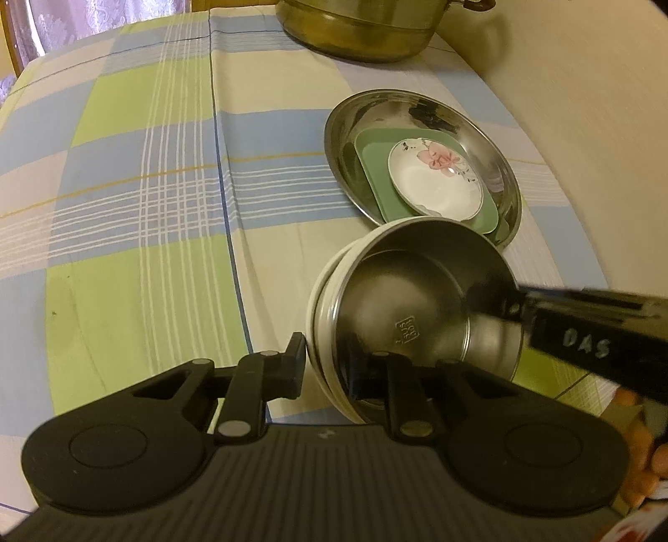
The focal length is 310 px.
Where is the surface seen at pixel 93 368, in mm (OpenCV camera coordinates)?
(-175, 79, 177)

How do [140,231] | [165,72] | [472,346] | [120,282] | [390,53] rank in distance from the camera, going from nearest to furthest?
1. [472,346]
2. [120,282]
3. [140,231]
4. [165,72]
5. [390,53]

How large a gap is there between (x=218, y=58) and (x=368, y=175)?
0.278 metres

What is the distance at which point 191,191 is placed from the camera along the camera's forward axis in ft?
0.829

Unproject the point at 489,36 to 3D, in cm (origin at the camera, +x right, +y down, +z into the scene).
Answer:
(30.5, -42.7, 40.3)

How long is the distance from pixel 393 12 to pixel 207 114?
269 mm

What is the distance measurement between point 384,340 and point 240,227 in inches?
5.79

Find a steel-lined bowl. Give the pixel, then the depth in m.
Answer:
[400, 308], 0.176 m

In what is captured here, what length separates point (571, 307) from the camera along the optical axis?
0.095 meters

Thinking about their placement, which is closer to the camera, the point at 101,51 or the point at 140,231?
the point at 140,231

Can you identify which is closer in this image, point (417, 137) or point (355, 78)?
point (417, 137)

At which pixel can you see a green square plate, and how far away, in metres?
[371,175], 0.289 metres

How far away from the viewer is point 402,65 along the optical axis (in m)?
0.406

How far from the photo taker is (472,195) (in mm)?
284

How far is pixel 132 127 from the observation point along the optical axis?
0.885 ft

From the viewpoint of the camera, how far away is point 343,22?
0.313 m

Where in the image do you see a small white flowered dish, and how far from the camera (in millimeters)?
(439, 183), 299 millimeters

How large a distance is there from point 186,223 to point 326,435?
226 mm

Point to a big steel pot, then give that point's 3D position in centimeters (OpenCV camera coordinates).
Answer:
(358, 33), at (4.3, -30.5, 32.6)

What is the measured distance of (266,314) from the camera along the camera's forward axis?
0.733 feet

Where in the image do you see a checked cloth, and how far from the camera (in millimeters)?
(146,187), 246 millimeters

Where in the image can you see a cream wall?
(585, 104)

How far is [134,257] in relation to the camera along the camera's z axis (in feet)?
0.718
